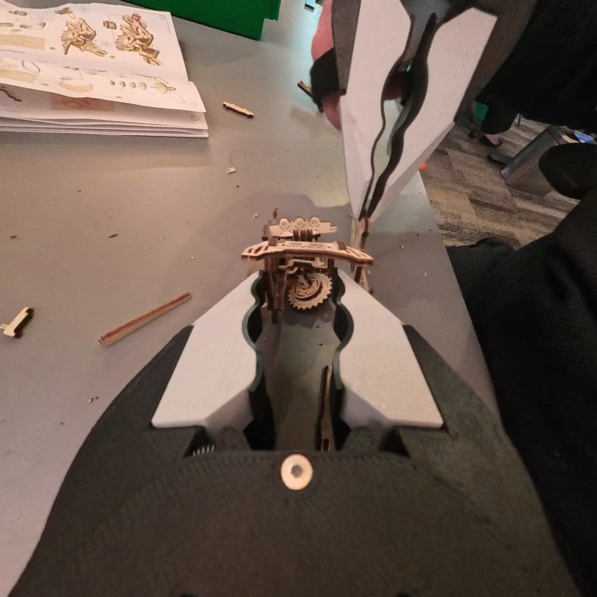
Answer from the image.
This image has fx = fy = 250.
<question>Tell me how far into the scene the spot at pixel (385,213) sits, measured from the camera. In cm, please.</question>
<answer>around 26.4 cm</answer>
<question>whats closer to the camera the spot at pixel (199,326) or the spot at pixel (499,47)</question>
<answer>the spot at pixel (199,326)</answer>
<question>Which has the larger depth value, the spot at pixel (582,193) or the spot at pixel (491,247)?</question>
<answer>the spot at pixel (491,247)</answer>
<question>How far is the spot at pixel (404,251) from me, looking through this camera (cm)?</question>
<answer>around 24.7 cm</answer>
